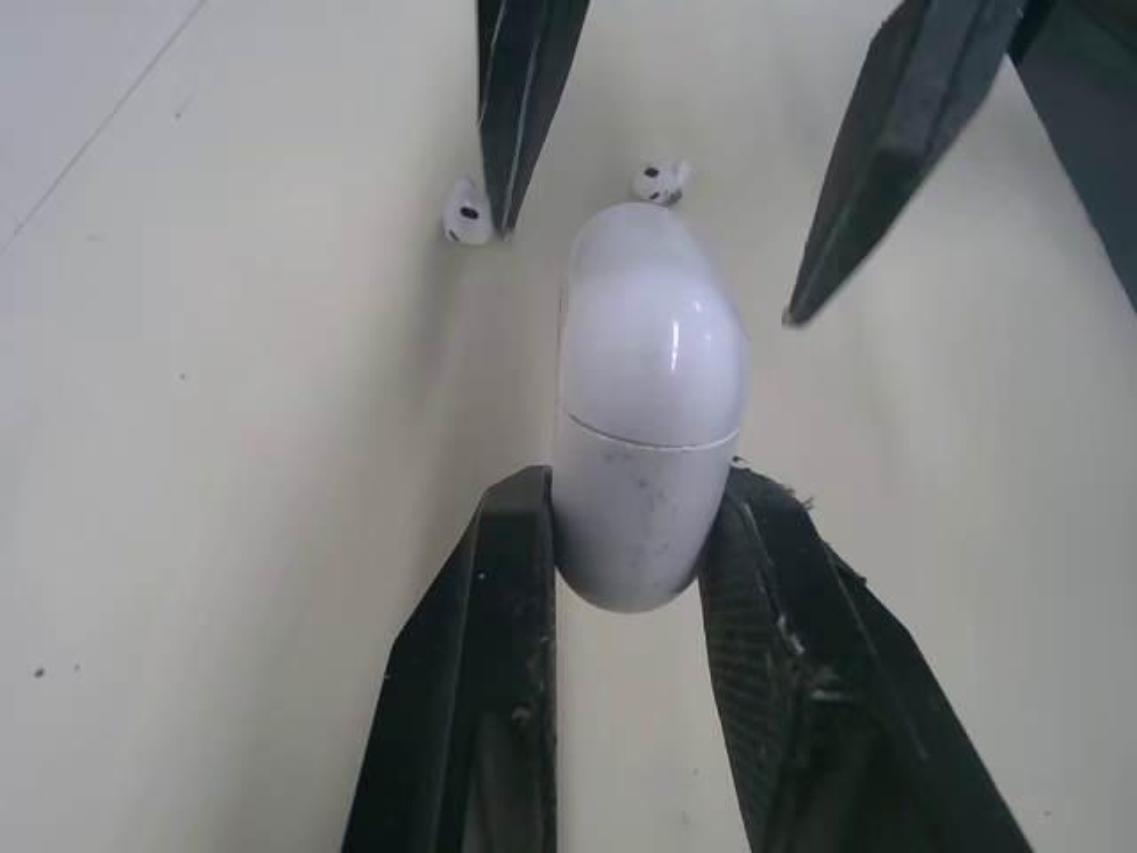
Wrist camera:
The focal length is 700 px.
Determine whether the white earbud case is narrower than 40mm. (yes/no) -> Yes
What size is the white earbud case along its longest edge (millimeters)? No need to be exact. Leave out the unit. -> 48
